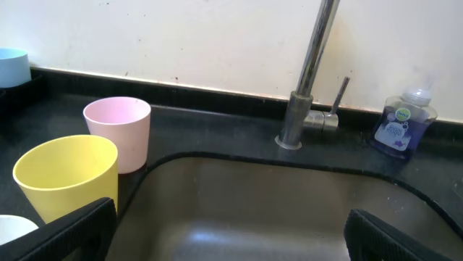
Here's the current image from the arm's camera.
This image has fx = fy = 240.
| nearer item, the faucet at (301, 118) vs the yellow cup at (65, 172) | yellow cup |
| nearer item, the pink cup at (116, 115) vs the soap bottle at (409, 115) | pink cup |
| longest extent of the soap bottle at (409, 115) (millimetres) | 122 |
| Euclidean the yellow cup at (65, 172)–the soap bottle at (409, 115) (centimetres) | 50 |
